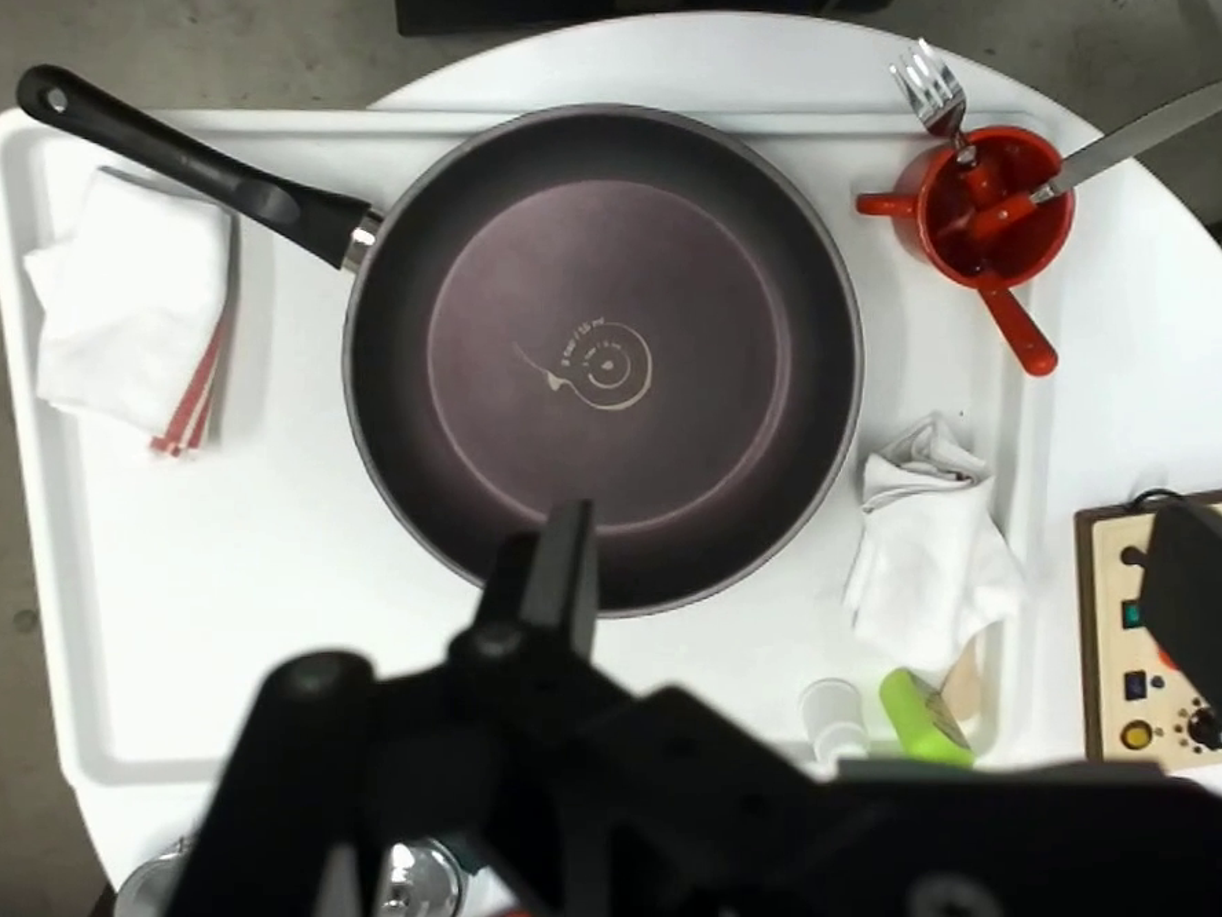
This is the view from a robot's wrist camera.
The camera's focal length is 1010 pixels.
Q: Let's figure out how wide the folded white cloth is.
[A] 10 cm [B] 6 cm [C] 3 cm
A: [A]
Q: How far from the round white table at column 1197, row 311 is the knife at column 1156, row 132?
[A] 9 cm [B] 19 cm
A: [B]
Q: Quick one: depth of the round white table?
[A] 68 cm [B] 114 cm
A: [A]
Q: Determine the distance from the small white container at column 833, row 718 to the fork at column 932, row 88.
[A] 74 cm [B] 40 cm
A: [B]
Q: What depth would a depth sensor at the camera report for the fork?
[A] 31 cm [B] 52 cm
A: [B]
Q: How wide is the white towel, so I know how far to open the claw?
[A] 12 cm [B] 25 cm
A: [A]
